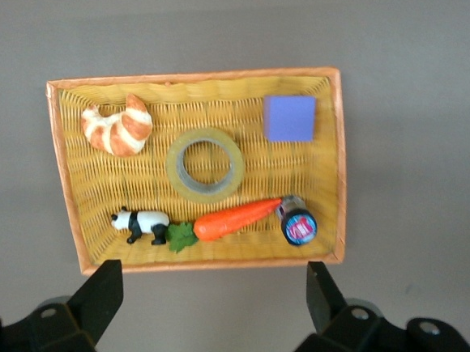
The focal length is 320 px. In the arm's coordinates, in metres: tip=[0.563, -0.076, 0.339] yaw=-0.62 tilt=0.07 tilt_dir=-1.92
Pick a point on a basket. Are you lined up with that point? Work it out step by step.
Basket: pixel (224, 100)
Going straight down, the gripper lands at: (224, 168)
Offset right in the picture ≈ 0.002 m
Offset up in the picture ≈ 0.105 m
Picture right, in the arm's axes = (cos(yaw), sin(yaw)) = (cos(-0.62), sin(-0.62)) = (0.814, -0.581)
Picture up, in the arm's axes = (-sin(yaw), cos(yaw)) = (0.581, 0.814)
Move = offset right × picture right + offset up × picture up = 0.002 × (0.814, -0.581) + 0.105 × (0.581, 0.814) = (0.063, 0.084) m
New position = tip + move = (0.563, -0.076) + (0.063, 0.084) = (0.626, 0.008) m
Length of the move = √(0.063² + 0.084²) = 0.105 m
Lined up (within 0.02 m)? 0.105 ≥ 0.02, so no
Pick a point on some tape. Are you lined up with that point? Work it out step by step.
Tape: pixel (198, 192)
Going straight down, the gripper lands at: (224, 168)
Offset right in the picture ≈ -0.038 m
Offset up in the picture ≈ -0.028 m
Picture right, in the arm's axes = (cos(yaw), sin(yaw)) = (cos(-0.62), sin(-0.62)) = (0.814, -0.581)
Picture up, in the arm's axes = (-sin(yaw), cos(yaw)) = (0.581, 0.814)
Move = offset right × picture right + offset up × picture up = -0.038 × (0.814, -0.581) + (-0.028) × (0.581, 0.814) = (-0.047, -0.001) m
New position = tip + move = (0.563, -0.076) + (-0.047, -0.001) = (0.516, -0.077) m
Length of the move = √((-0.047)² + (-0.001)²) = 0.047 m
Lined up (within 0.02 m)? 0.047 ≥ 0.02, so no
